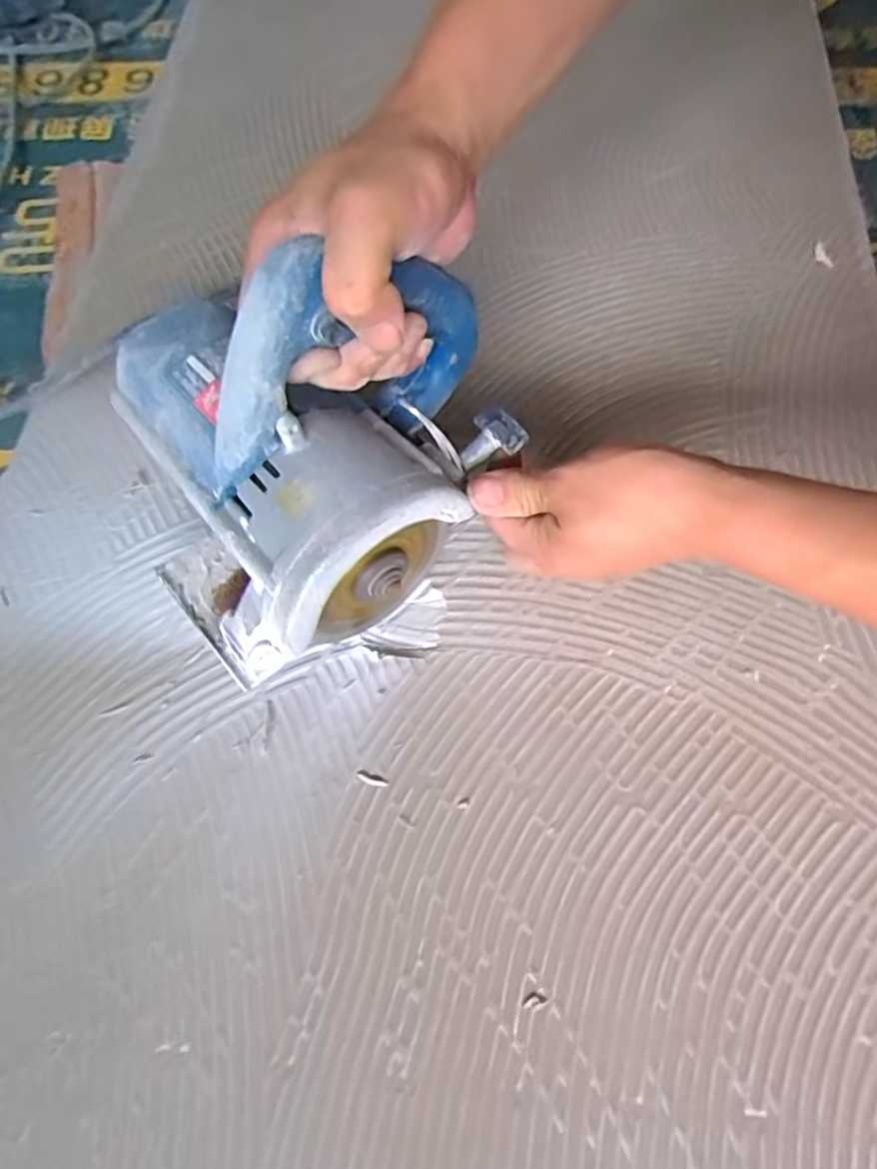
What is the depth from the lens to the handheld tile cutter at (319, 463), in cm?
31.8
